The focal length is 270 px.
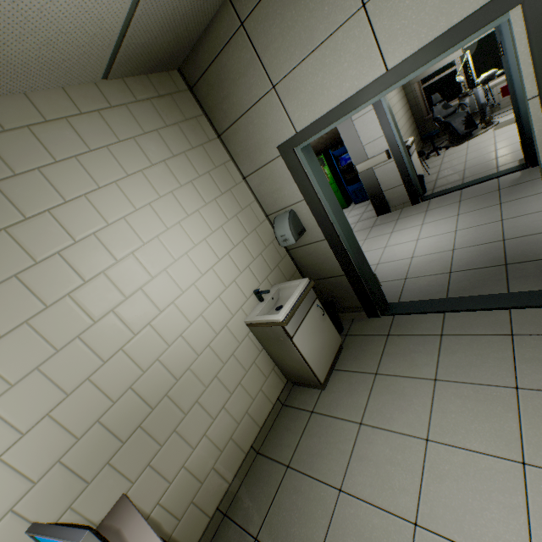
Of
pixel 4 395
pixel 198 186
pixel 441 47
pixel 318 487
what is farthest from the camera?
pixel 198 186

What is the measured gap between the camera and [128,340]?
1.95 m

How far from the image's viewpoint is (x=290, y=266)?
3.34 metres

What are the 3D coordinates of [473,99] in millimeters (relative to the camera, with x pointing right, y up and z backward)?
(5186, 4385, -6930)

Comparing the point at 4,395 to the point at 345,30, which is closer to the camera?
the point at 4,395

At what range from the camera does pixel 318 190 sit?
8.68 feet

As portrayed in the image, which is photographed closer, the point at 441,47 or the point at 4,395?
the point at 4,395

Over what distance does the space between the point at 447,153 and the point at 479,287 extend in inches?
220

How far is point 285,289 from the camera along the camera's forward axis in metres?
2.90

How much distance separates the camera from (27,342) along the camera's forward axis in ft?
5.19

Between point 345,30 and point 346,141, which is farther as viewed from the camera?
point 346,141

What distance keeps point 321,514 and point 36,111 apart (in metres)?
3.33

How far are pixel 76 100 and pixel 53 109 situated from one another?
7.5 inches

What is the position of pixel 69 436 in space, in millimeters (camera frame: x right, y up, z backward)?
(-1219, -1004, -1643)

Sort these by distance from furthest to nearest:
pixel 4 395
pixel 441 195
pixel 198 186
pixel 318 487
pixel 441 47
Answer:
pixel 441 195 → pixel 198 186 → pixel 318 487 → pixel 441 47 → pixel 4 395

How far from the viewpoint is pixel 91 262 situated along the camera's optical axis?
187 cm

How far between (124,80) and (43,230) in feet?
4.79

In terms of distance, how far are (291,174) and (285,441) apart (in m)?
2.52

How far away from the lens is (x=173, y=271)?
2.28m

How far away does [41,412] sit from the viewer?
1.57 meters

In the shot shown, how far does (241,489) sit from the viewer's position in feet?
7.61

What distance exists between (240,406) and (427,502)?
1.51m

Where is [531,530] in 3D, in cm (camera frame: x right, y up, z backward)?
(128, -128, -134)
